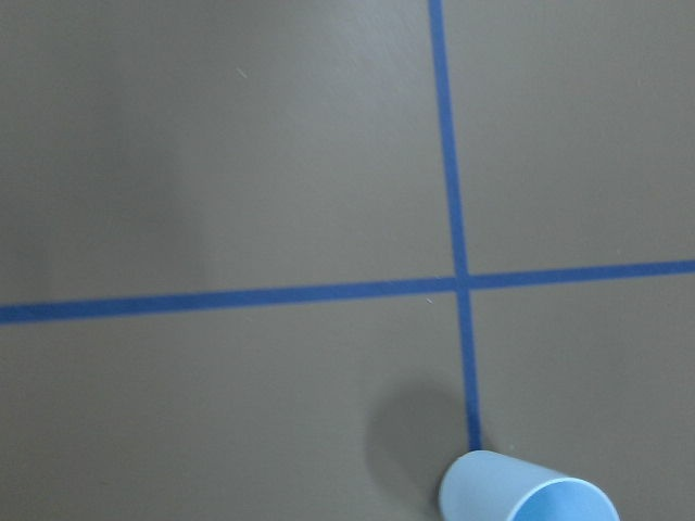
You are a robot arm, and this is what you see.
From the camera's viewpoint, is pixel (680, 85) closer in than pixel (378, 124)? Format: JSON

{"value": false}

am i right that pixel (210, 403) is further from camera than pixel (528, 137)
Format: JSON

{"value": false}

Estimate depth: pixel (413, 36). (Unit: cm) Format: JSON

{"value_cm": 33.1}

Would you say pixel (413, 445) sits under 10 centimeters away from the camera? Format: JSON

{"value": false}

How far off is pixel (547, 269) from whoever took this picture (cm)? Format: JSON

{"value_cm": 35.4}

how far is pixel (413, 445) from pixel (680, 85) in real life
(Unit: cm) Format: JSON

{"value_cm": 34.3}

